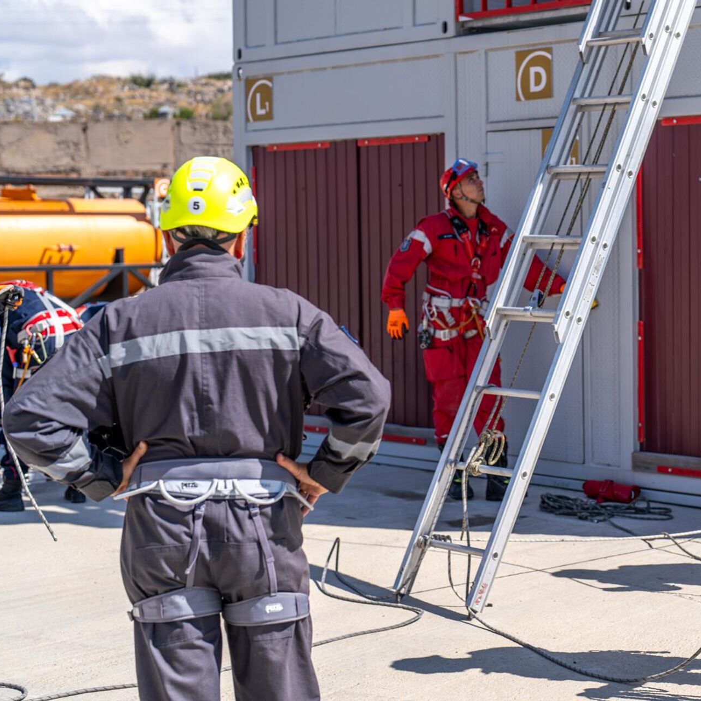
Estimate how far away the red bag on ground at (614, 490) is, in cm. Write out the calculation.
Edge pixels: (582, 489), (640, 492)
True size ≈ 37.4 cm
Apparent size = √((640 − 582)² + (492 − 489)²) = 58 px
Focal length ≈ 1340 px
Distance = focal length × true size ÷ apparent size = 1340 × 37.4 ÷ 58 = 864.1 cm
